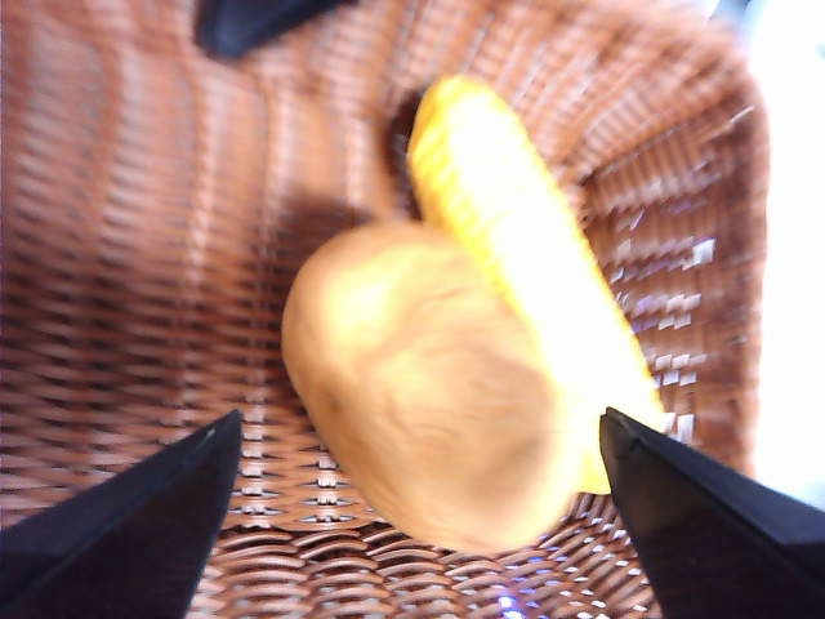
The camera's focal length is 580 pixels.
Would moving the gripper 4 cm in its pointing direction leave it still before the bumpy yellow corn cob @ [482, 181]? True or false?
True
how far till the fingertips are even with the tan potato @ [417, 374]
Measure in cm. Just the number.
2.3
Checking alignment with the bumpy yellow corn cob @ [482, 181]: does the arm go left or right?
right
